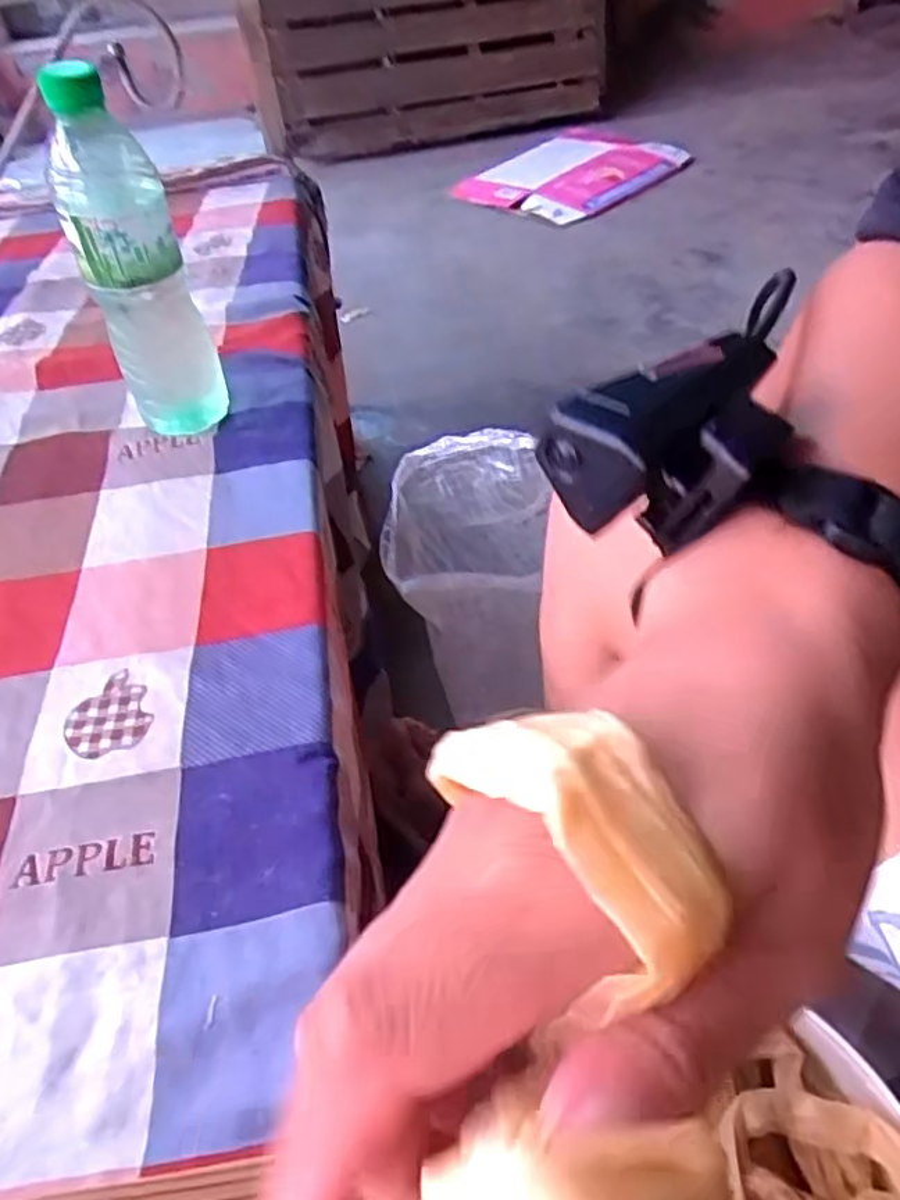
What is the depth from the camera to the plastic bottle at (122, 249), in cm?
48.9
